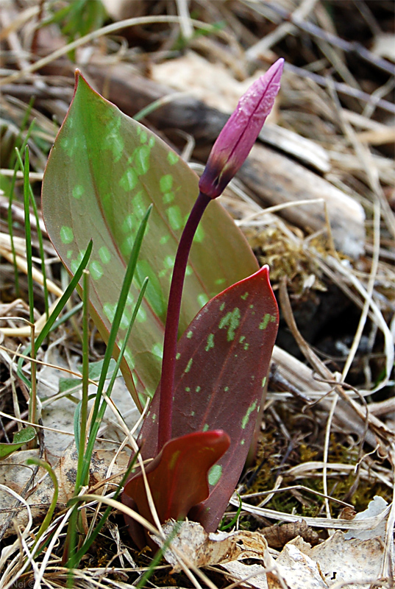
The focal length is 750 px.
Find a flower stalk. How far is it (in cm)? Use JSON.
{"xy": [212, 188], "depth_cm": 17.7}
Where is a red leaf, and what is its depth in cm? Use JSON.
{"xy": [221, 381], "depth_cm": 20.5}
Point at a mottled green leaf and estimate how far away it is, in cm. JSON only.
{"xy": [113, 213], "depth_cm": 21.3}
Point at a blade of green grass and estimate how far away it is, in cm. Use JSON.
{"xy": [112, 341], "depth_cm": 18.4}
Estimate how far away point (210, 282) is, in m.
0.229
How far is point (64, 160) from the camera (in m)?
0.202
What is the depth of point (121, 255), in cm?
21.5
